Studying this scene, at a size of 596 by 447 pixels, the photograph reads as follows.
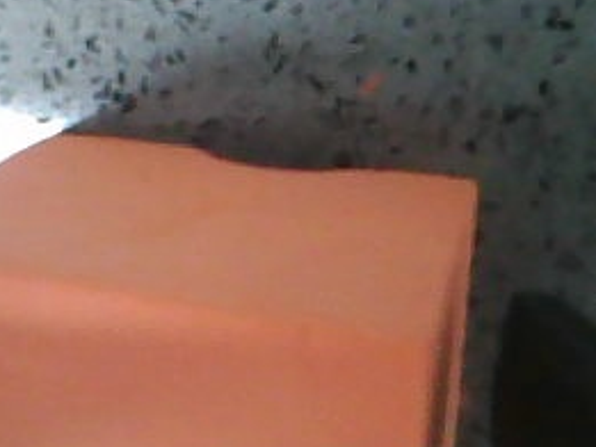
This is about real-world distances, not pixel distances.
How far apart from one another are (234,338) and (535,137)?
2.55 inches

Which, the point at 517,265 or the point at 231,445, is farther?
the point at 517,265

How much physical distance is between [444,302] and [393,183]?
4.3 centimetres

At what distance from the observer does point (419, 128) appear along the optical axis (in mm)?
155

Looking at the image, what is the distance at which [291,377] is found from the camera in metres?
0.102

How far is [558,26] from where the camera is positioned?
14.7 cm

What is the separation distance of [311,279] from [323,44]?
5.3 centimetres

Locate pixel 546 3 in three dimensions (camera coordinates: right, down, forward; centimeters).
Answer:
(3.1, -2.8, 14.7)

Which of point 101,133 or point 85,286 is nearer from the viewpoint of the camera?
point 85,286

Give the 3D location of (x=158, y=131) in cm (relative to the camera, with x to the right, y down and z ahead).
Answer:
(-2.0, -1.3, 16.3)

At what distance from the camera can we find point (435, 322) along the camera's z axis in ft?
0.338

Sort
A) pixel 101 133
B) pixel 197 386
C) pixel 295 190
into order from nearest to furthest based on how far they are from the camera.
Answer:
pixel 197 386 < pixel 295 190 < pixel 101 133

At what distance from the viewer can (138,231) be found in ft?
0.393

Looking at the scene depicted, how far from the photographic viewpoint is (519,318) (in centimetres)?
11.5

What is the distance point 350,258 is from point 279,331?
0.018 meters

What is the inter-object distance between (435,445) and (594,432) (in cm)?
1.5

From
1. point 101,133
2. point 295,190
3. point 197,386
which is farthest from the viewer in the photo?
point 101,133

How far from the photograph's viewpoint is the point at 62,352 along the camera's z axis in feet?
0.349

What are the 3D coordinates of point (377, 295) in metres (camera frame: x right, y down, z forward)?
(0.007, 0.006, 0.107)

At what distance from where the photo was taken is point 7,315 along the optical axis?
0.351 feet

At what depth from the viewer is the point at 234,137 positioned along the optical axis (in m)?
0.161

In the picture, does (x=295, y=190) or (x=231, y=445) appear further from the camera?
(x=295, y=190)

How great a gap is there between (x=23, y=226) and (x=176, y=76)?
4.8cm
